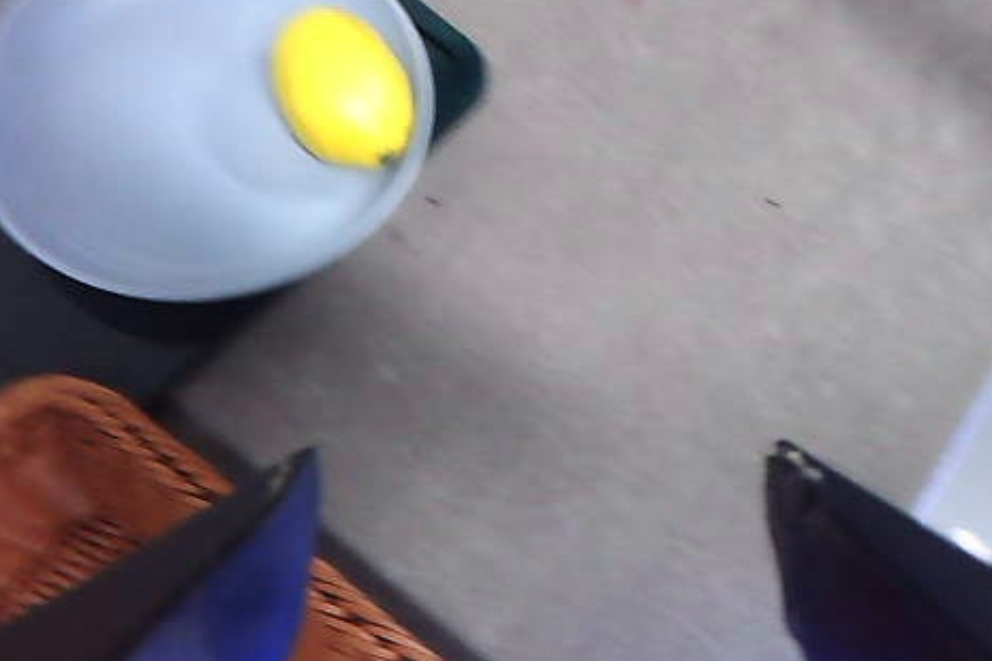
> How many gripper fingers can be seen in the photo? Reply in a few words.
Two gripper fingers
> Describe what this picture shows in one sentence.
A two-fingered gripper is held over a grey surface, with a yellow lemon in a pale bowl at the upper left and part of a brown woven basket at the lower left.
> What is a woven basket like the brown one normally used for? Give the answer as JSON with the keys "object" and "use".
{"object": "woven basket", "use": "holding or carrying items"}
> Judging by the image, how wide do you think the lemon located at (341, 86) is?
0.059 m
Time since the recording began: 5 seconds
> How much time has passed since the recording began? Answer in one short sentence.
5 seconds have passed since the recording began.
